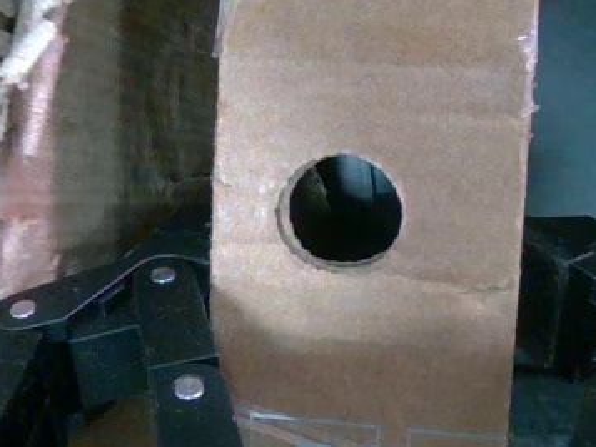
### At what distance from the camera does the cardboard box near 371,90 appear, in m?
Estimated at 0.116 meters.

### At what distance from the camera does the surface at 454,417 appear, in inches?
Close to 4.8 inches.

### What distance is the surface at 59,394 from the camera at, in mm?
Roughly 115 millimeters from the viewpoint.

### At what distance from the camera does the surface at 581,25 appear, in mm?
About 298 millimeters.

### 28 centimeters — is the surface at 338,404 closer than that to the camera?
Yes.

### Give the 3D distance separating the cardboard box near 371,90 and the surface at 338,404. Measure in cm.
Roughly 5.2 centimeters in a straight line.

